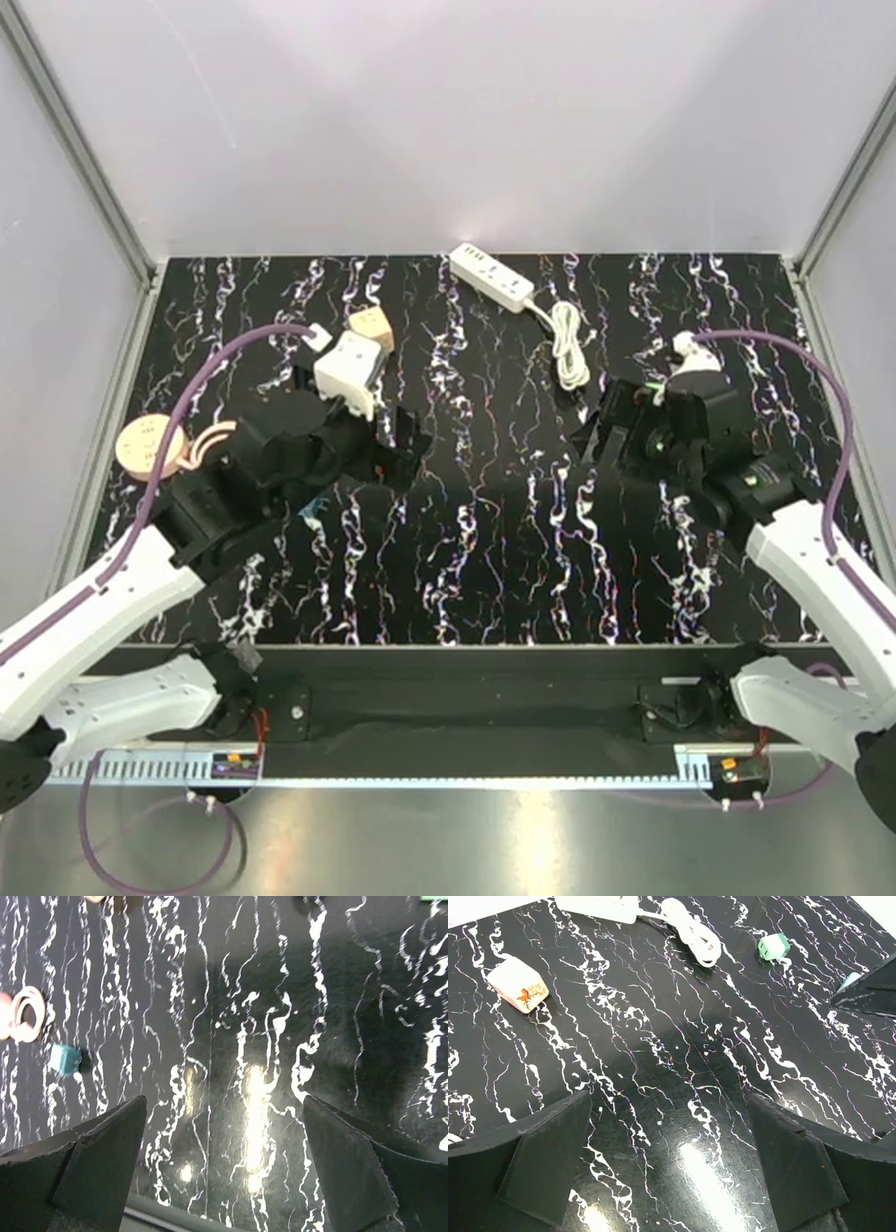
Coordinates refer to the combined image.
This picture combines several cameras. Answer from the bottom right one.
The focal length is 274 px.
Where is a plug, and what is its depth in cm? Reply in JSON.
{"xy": [773, 947], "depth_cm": 50.7}
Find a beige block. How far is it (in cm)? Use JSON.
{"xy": [519, 983], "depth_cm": 40.8}
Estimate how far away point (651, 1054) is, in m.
0.443
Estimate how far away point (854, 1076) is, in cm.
45.7
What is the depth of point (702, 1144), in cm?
40.0
